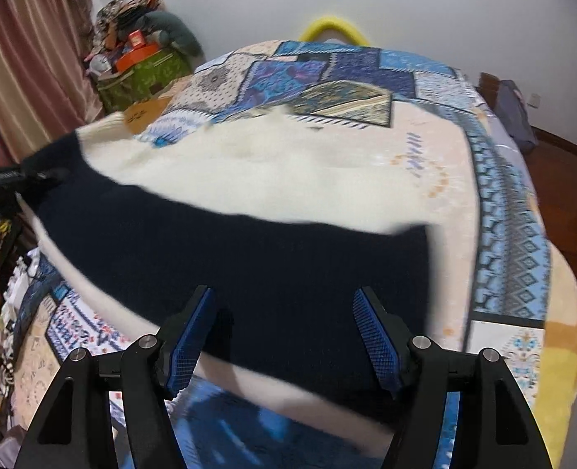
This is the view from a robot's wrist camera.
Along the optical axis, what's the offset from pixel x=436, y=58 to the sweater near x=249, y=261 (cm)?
-82.2

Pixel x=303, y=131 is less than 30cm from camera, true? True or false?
True.

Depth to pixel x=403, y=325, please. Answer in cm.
8.3

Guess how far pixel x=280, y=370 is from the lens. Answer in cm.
10.7

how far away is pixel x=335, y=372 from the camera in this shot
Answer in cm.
10.4

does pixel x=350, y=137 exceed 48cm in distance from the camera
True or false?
False.

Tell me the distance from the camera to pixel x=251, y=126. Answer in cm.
27.9

